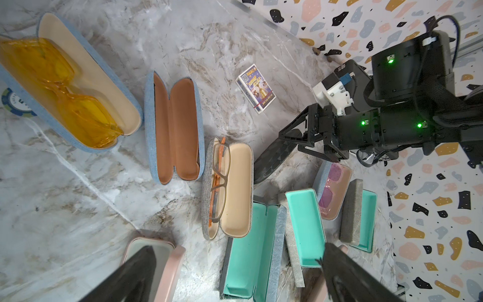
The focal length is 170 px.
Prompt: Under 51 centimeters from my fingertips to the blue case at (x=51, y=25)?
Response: yes

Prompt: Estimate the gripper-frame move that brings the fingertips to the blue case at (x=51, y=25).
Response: left: 23.1 centimeters / up: 12.9 centimeters / forward: 19.4 centimeters

